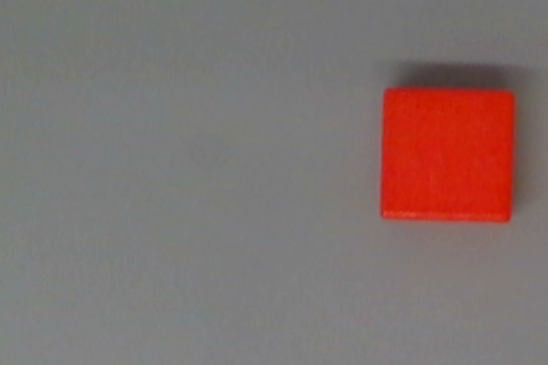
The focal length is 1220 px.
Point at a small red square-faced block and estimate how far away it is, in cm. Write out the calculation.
Pixel: (448, 153)
Edge pixels: (446, 222), (450, 89)
Size in pixels = √((450 − 446)² + (222 − 89)²) = 133 px
Real size ≈ 4.5 cm
Depth = focal length × real size ÷ size in pixels = 1220 × 4.5 ÷ 133 = 41.3 cm
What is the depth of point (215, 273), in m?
0.437
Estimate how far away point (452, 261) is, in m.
0.435
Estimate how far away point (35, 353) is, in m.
0.438
